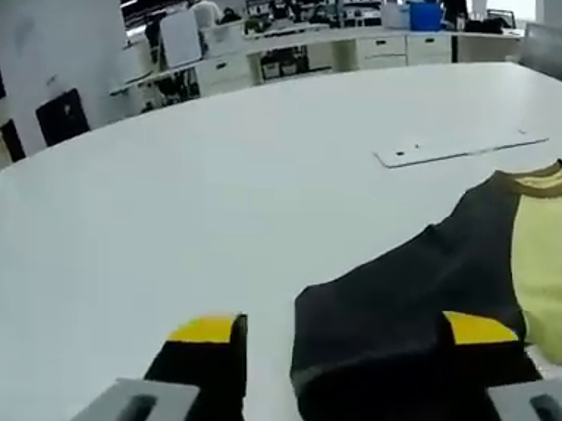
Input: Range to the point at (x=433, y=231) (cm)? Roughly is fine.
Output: The point at (x=433, y=231) sits about 26 cm away.
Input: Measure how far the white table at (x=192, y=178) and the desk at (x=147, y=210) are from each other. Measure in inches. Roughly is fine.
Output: I get 3 in.
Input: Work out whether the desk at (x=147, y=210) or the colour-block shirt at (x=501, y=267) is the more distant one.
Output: The desk is deeper.
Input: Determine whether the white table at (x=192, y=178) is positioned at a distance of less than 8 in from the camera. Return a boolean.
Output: False
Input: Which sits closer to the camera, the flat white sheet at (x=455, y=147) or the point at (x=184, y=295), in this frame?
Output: The point at (x=184, y=295) is closest.
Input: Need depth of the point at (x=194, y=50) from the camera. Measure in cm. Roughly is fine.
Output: The camera is 195 cm from the point at (x=194, y=50).
